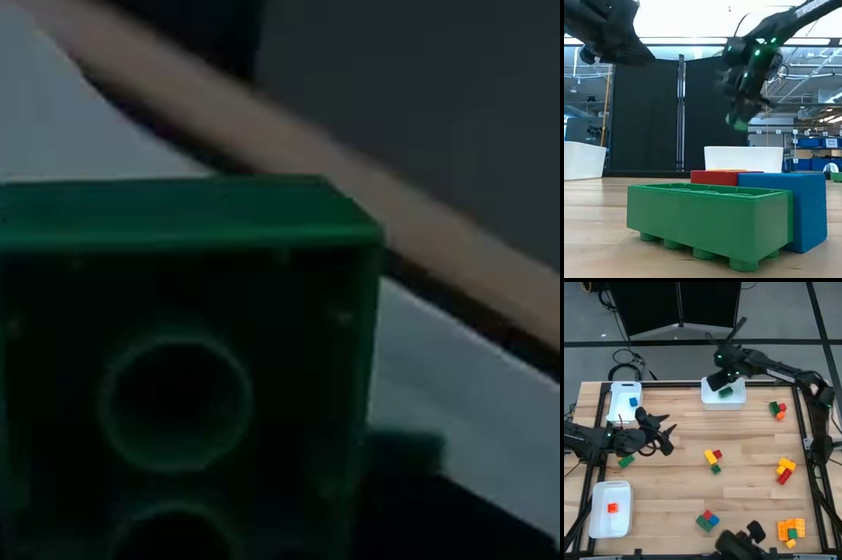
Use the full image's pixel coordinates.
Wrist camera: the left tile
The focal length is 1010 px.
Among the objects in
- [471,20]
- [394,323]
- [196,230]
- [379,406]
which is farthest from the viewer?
[471,20]

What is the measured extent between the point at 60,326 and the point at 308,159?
16.9cm

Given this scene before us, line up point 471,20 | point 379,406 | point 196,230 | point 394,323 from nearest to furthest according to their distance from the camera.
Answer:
point 196,230, point 394,323, point 379,406, point 471,20

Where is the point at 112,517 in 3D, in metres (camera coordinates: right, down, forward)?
(-0.014, 0.020, 0.085)

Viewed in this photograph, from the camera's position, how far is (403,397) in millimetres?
234

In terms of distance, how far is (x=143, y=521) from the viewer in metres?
0.09

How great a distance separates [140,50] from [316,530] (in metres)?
0.18

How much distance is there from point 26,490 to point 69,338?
0.56 inches

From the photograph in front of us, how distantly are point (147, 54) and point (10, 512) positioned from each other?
18.2 centimetres

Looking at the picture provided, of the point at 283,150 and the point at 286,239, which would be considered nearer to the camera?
the point at 286,239

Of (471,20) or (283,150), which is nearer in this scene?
(283,150)

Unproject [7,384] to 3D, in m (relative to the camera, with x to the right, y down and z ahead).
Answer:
(-0.022, 0.009, 0.080)

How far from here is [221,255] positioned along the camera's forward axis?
8.1 centimetres

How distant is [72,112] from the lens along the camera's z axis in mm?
193

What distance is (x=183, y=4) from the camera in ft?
0.89

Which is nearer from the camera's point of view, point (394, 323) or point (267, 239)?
point (267, 239)

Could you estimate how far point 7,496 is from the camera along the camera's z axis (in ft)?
0.27

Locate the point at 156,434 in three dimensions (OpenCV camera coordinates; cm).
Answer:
(-1.0, 1.3, 8.4)

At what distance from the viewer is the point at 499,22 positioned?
3.166 feet

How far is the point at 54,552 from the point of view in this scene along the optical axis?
85 mm

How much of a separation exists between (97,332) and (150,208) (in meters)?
0.01

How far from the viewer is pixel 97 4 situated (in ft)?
0.84
